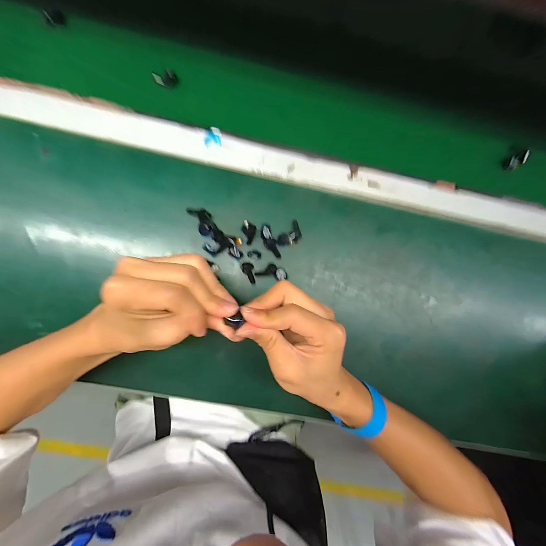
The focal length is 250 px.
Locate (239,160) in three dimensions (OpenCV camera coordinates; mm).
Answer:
(-44, -150, 329)

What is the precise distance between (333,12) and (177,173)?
126.5cm

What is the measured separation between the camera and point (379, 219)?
0.333 m

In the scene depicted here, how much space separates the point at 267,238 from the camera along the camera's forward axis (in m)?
0.317

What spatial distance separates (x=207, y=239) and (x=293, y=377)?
7.61 inches

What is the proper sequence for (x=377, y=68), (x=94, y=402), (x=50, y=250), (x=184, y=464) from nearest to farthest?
(x=50, y=250)
(x=184, y=464)
(x=94, y=402)
(x=377, y=68)

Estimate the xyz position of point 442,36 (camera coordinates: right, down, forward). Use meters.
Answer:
(0.606, -0.847, 0.888)

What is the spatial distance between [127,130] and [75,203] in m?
0.114

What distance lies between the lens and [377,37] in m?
1.028

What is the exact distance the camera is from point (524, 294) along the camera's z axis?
359mm

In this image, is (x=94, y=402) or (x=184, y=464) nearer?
(x=184, y=464)

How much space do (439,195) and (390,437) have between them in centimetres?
31.6

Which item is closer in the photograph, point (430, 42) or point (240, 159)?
point (240, 159)

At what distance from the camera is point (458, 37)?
869mm

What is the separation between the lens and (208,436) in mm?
419

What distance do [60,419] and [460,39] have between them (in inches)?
61.63

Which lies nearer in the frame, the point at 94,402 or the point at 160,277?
the point at 160,277

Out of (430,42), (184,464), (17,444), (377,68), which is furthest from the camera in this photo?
(377,68)

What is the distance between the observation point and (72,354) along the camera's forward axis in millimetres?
224

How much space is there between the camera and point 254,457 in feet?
1.312

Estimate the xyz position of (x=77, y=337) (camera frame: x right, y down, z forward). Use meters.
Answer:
(-0.178, 0.059, 0.226)

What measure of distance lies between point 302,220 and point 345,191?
0.070m

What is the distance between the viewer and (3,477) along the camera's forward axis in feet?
0.712
